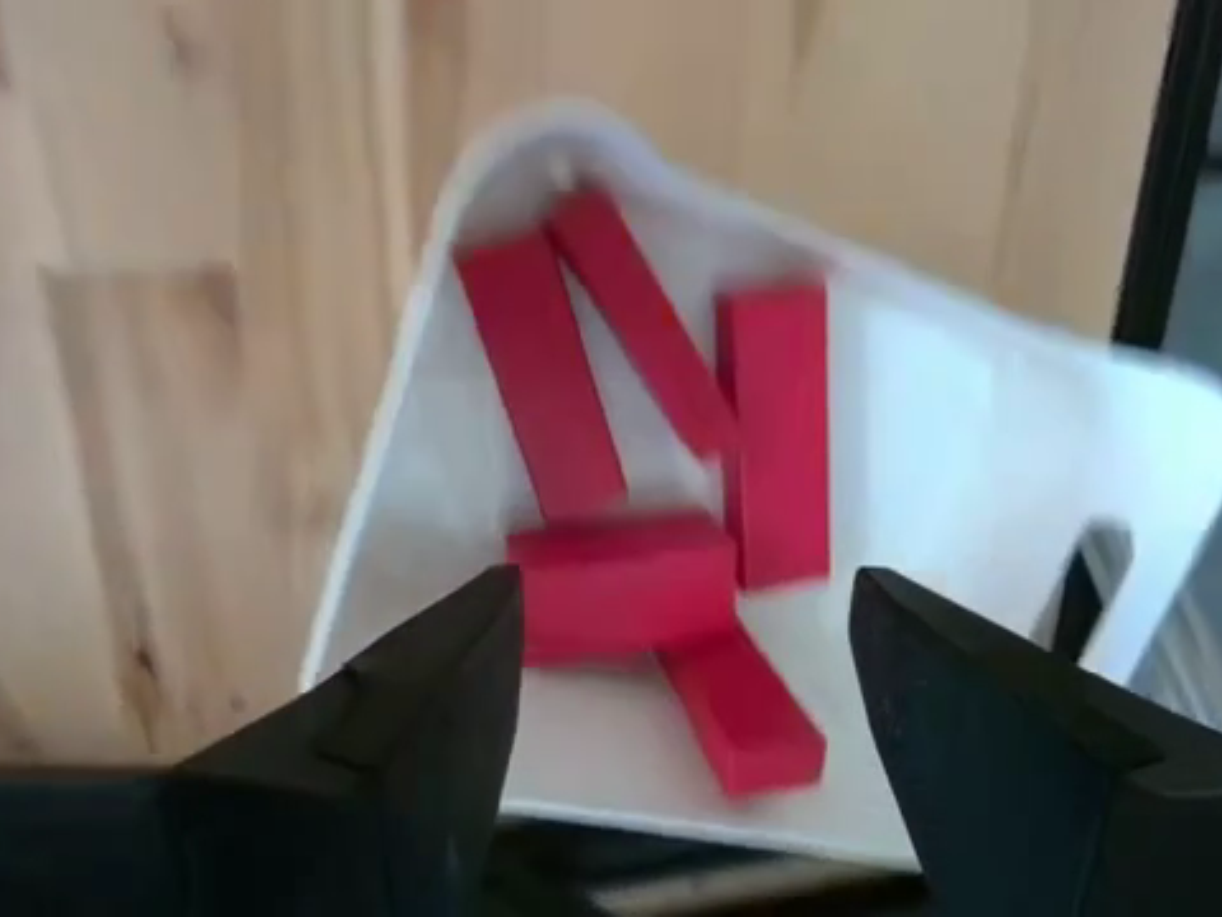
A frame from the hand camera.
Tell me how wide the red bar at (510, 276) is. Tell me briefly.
To grasp the red bar at (510, 276), the gripper must open about 24 mm.
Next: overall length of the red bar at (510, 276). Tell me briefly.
The estimated length of the red bar at (510, 276) is 77 mm.
